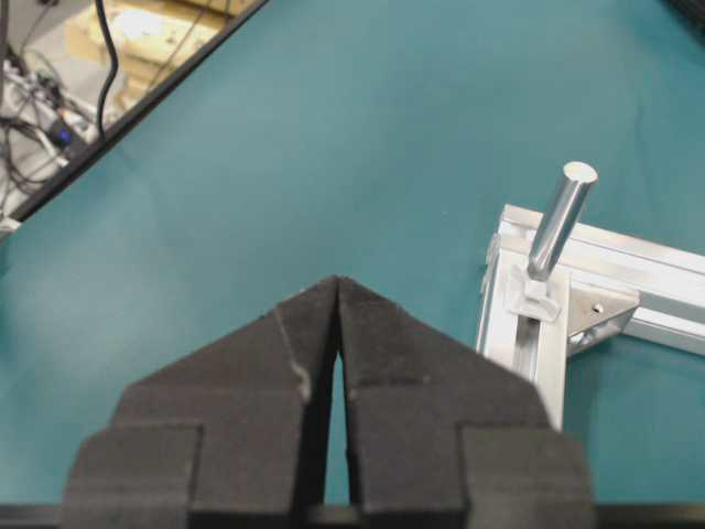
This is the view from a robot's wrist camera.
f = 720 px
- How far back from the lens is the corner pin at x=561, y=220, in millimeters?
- I'd say 247 millimeters.
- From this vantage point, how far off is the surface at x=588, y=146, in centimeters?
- It's 39 centimeters away.
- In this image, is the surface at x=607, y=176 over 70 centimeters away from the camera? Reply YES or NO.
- NO.
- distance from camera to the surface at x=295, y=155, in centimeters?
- It's 36 centimeters away.
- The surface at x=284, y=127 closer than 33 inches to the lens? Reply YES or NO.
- YES.
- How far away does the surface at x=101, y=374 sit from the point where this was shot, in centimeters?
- Its depth is about 26 centimeters.
